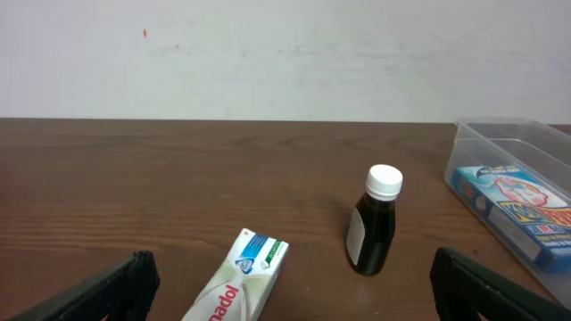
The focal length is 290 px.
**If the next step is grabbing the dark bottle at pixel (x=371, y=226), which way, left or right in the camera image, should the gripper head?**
right

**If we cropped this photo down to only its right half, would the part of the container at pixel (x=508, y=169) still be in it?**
yes

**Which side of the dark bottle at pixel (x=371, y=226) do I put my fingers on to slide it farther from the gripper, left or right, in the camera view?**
left

